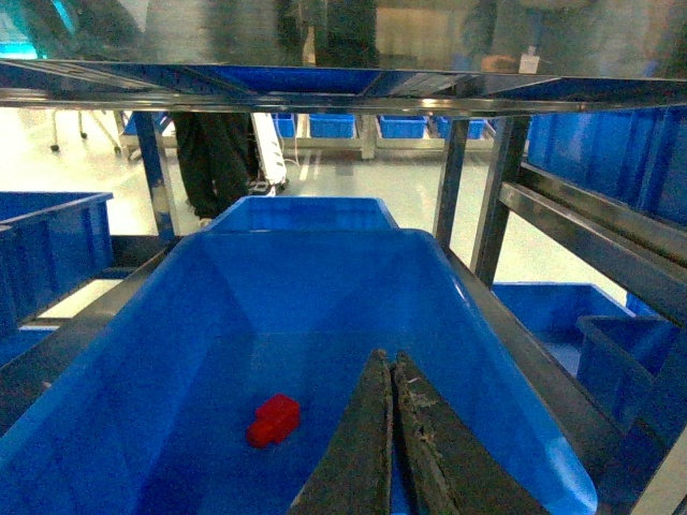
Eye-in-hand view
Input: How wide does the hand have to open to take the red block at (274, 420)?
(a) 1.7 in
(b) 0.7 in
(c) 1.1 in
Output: a
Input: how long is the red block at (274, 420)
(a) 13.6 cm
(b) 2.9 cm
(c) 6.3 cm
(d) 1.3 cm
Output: c
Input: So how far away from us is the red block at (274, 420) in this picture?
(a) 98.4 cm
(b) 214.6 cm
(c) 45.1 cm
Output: c
